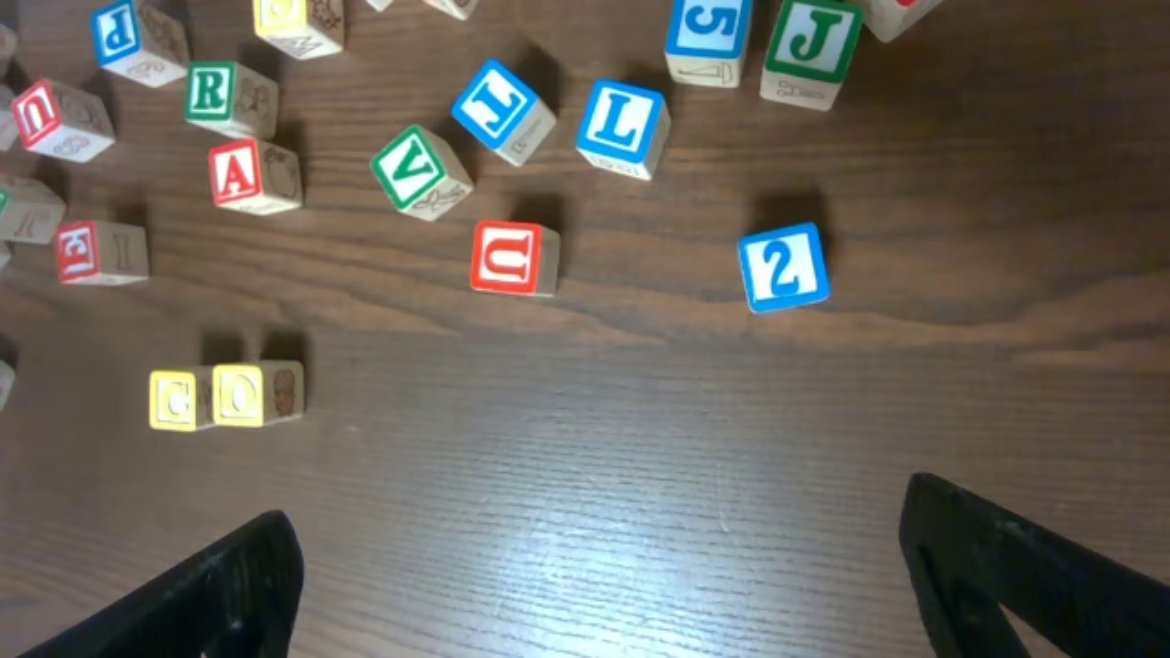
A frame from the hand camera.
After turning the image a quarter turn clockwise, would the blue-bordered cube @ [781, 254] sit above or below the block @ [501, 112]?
Below
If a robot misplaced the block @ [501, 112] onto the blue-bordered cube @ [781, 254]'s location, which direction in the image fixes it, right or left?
Left
